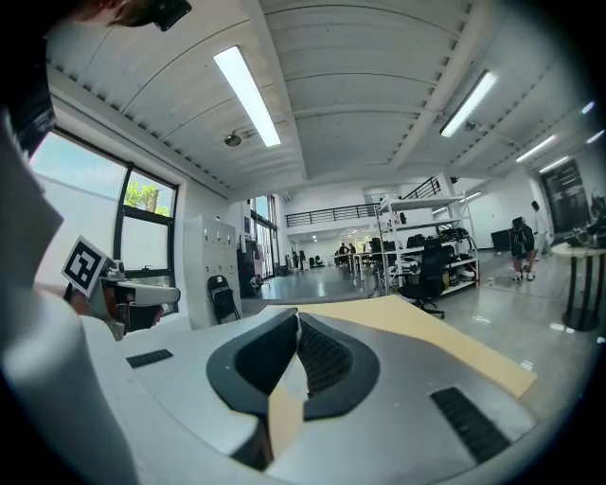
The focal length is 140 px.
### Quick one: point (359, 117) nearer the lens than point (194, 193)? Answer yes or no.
yes

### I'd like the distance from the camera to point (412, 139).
Roughly 1.65 m from the viewpoint.

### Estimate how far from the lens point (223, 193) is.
About 2.86 m.

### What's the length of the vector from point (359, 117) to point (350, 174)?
About 1.22 m apart.

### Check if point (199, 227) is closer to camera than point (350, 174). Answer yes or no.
yes

